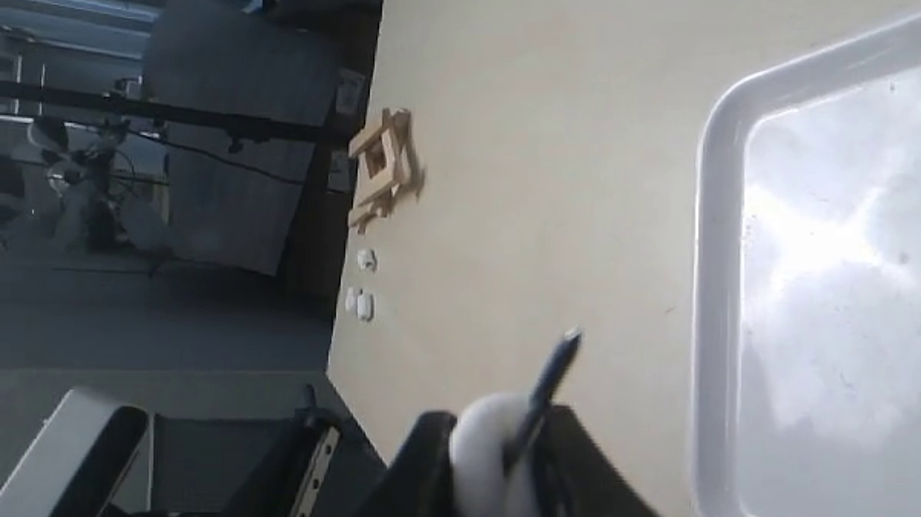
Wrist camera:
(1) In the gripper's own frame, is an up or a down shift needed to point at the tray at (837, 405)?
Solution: down
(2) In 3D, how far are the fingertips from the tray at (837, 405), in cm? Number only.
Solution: 19.0
